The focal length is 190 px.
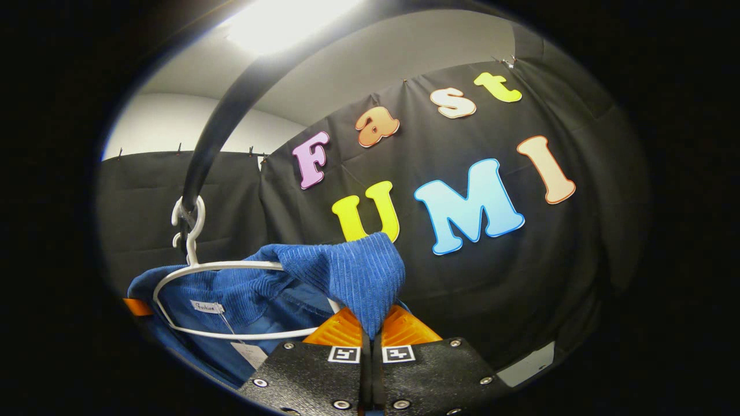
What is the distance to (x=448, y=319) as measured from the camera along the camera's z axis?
528 millimetres

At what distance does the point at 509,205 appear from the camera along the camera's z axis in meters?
0.49

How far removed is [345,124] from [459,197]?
0.72 m

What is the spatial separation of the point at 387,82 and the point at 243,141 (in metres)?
2.19

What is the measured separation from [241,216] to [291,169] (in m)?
0.47

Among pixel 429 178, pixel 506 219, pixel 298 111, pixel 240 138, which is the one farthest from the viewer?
pixel 298 111

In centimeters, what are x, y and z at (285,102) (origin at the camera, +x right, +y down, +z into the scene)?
(-118.4, -171.4, 190.8)

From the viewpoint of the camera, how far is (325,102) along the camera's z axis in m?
2.20

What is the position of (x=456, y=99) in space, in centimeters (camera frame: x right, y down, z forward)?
(37.9, -57.7, 61.6)

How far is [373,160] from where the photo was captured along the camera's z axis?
78.8 centimetres

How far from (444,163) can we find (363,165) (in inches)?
14.13

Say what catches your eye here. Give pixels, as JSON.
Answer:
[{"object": "garment", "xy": [347, 274]}, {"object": "rail", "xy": [214, 139]}]

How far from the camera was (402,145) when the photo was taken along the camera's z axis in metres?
0.73

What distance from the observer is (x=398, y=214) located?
700 millimetres

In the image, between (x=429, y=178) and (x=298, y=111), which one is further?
(x=298, y=111)

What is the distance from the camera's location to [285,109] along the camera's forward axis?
205.5 cm

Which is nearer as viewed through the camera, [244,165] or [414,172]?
[414,172]

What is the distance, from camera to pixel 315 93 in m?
1.94
